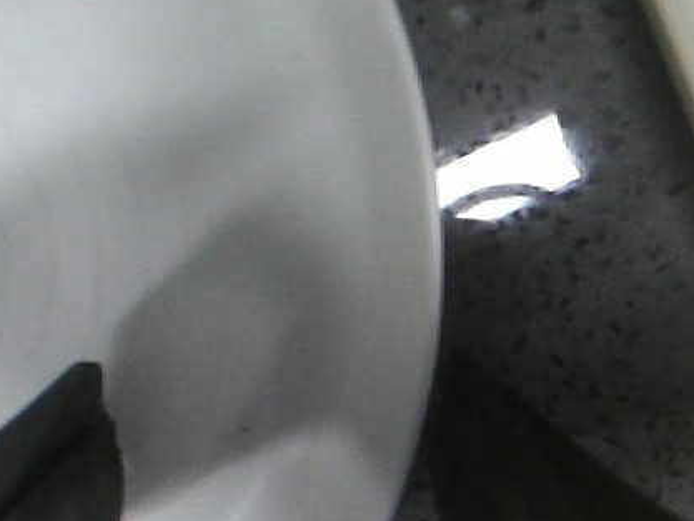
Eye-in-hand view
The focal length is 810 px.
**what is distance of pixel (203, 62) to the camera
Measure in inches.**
4.4 inches

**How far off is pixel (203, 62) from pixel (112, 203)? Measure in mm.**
24 millimeters

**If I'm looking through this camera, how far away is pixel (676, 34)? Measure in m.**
0.108 meters

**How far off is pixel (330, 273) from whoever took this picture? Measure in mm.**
119 millimeters

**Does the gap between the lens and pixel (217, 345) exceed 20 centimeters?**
no

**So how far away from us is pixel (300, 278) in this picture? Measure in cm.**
11.9 centimeters

